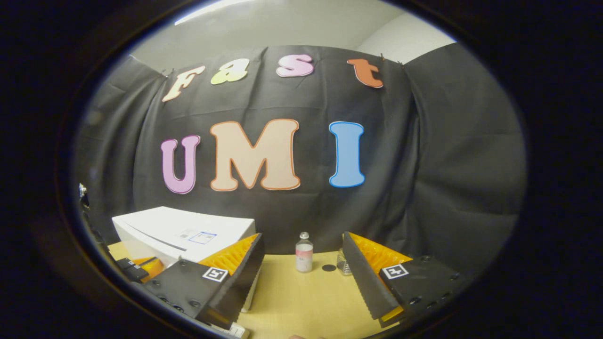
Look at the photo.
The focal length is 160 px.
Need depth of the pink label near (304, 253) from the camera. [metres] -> 0.432
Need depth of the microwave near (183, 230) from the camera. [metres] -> 0.267
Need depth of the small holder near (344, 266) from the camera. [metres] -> 0.417
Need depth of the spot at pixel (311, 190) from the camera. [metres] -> 0.594
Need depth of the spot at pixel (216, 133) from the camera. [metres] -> 0.550
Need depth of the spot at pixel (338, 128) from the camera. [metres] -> 0.611
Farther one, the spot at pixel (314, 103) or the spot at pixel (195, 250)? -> spot at pixel (314, 103)
